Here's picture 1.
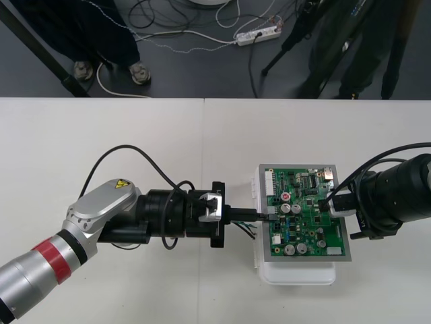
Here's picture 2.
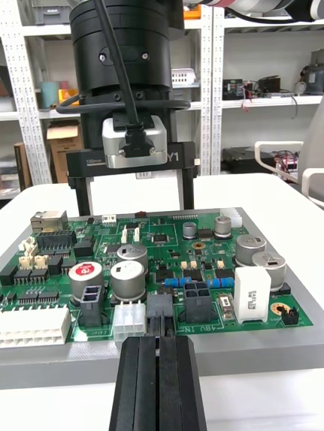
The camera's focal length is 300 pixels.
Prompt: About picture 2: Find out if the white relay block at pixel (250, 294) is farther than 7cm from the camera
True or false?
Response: true

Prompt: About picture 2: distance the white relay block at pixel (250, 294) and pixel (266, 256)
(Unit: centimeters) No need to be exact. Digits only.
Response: 4

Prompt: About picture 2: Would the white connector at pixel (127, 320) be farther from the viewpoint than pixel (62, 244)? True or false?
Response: false

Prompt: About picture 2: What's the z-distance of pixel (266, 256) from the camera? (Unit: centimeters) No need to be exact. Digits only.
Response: 17

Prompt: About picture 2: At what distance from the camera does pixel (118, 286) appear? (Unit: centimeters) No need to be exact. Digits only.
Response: 16

